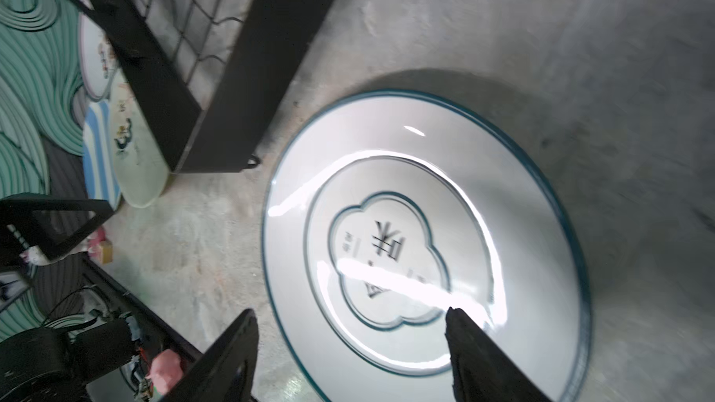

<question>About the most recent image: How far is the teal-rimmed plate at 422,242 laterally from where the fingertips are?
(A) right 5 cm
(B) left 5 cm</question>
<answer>(A) right 5 cm</answer>
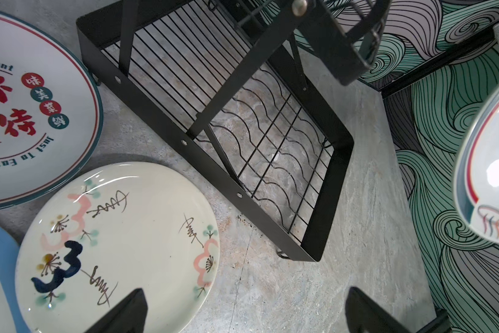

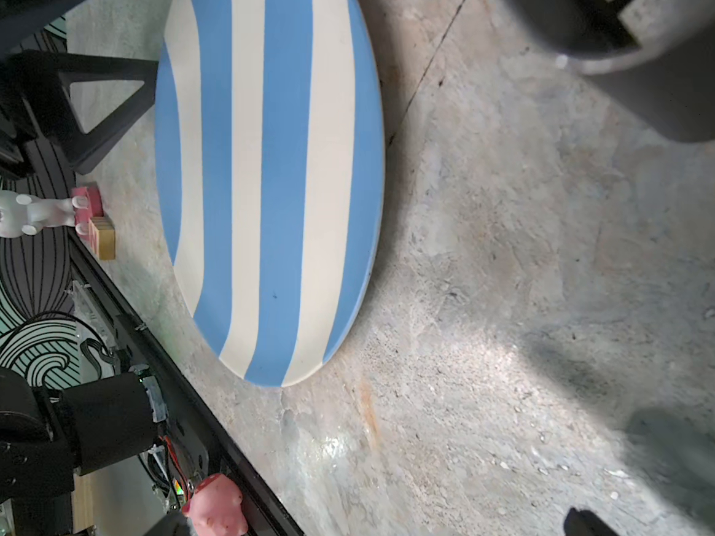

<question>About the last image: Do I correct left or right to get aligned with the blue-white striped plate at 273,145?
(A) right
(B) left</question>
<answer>(B) left</answer>
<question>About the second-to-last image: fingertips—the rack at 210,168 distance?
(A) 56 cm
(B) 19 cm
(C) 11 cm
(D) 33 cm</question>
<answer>(B) 19 cm</answer>
